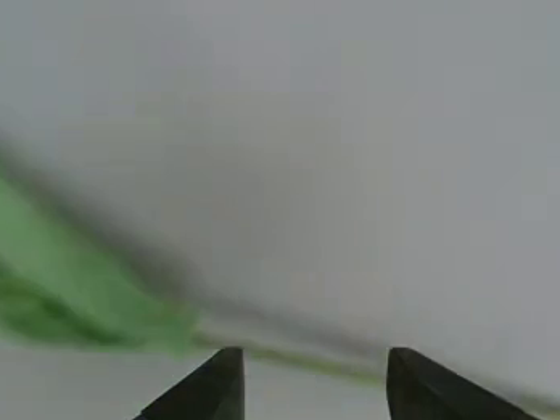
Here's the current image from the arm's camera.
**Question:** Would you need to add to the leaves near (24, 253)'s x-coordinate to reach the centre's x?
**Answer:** yes

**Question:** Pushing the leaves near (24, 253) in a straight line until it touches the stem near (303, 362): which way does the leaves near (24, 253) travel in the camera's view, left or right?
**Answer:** right

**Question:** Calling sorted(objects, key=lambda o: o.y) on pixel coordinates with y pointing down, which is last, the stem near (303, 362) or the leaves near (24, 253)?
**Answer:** the stem

